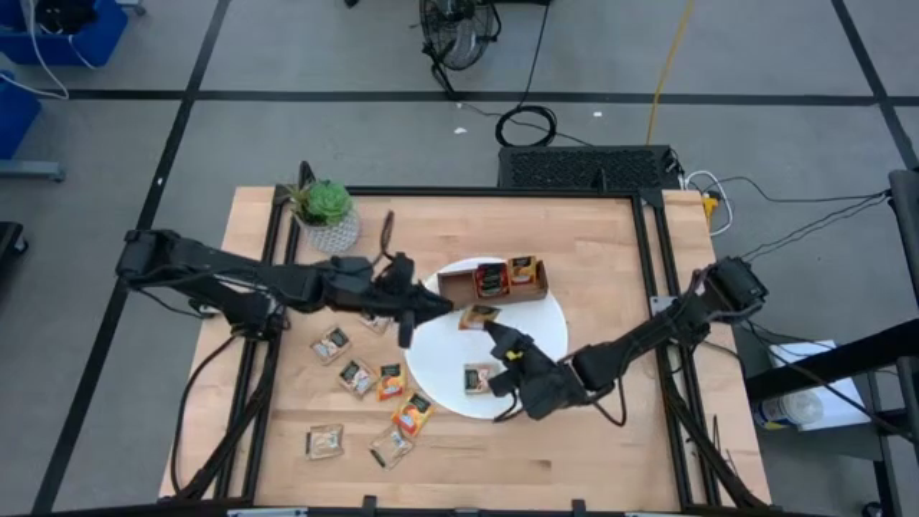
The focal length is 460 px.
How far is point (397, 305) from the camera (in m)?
0.76
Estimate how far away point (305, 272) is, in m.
0.75
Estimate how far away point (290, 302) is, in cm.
74.3
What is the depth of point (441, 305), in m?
0.79
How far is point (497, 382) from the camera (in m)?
0.79
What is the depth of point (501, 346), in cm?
73.9
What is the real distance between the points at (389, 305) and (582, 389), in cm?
33.8
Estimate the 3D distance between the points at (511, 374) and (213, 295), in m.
0.55
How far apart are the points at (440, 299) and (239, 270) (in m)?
0.33
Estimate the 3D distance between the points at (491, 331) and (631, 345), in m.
0.24
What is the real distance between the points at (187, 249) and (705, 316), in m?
0.76
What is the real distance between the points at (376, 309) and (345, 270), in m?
0.11
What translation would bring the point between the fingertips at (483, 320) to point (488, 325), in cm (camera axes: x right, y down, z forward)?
1.0, 0.6, -1.6
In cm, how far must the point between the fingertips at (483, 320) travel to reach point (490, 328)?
2.6
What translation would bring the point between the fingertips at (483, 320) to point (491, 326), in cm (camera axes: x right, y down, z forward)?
1.5, 0.8, -2.0
